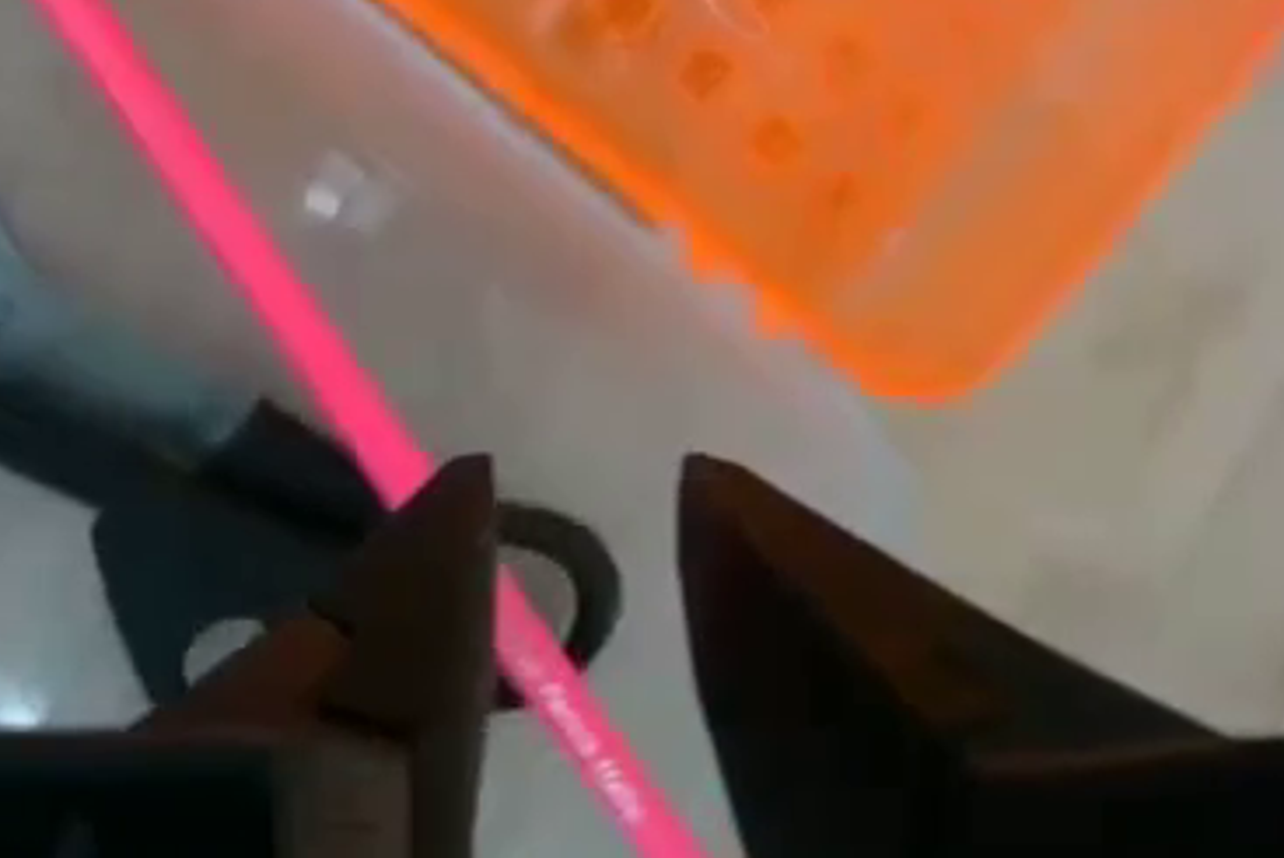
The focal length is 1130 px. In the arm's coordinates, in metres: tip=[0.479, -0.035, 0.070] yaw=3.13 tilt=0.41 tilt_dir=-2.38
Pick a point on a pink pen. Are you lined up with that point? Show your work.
Pink pen: pixel (257, 264)
Going straight down, the gripper lands at: (415, 391)
Offset right in the image ≈ -0.024 m
Offset up in the image ≈ 0.020 m
Image right, in the arm's axes = (cos(yaw), sin(yaw)) = (cos(3.13), sin(3.13)) = (-1.000, 0.012)
Image up, in the arm's axes = (-sin(yaw), cos(yaw)) = (-0.012, -1.000)
Move = offset right × image right + offset up × image up = -0.024 × (-1.000, 0.012) + 0.020 × (-0.012, -1.000) = (0.024, -0.020) m
Target = tip + move = (0.479, -0.035) + (0.024, -0.020) = (0.503, -0.055) m
Length of the move = √(0.024² + (-0.020)²) = 0.031 m
Lined up (within 0.02 m)? 0.031 ≥ 0.02, so no
